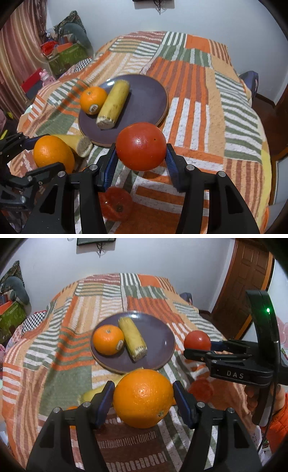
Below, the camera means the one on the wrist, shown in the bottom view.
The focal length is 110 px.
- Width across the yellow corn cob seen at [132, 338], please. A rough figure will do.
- About 34 millimeters
